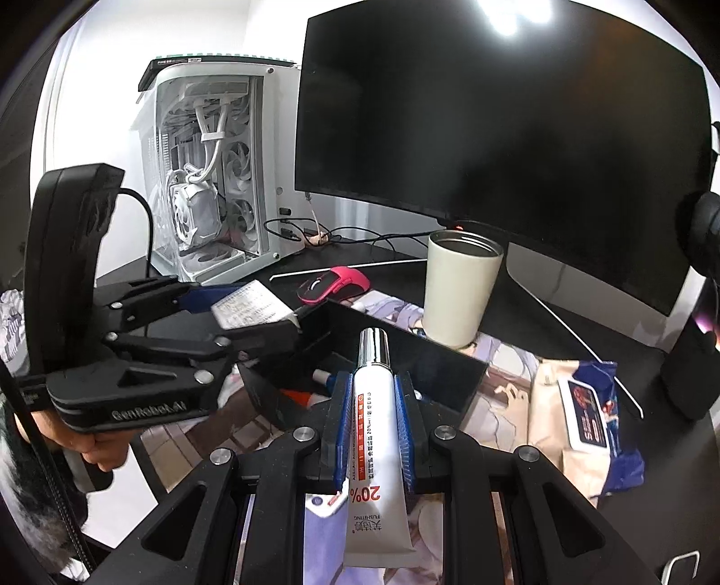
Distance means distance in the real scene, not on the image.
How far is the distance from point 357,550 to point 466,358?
0.178 meters

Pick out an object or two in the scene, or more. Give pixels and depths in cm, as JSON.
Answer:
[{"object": "white tube", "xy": [376, 432], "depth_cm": 9.5}, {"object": "mat", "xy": [500, 392], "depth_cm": 27.4}]

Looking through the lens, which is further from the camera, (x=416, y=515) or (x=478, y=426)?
(x=478, y=426)

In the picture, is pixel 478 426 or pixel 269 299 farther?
pixel 478 426

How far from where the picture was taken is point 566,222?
0.786 ft

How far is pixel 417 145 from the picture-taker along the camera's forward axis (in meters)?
0.301

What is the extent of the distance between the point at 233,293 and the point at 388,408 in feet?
0.452

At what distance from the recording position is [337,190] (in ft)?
1.325

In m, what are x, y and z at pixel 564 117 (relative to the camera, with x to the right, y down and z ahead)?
(0.206, -0.209, 0.183)

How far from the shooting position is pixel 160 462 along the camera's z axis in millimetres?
173

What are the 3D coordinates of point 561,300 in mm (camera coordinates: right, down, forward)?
(361, -25, 437)

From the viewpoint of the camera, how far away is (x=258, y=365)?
0.230m

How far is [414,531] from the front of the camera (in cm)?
15.6

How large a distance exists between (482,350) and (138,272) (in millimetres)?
782

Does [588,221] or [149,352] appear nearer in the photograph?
[149,352]

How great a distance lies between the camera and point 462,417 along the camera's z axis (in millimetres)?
168

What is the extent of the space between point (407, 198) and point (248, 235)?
1.116 ft

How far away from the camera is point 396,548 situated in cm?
6.3
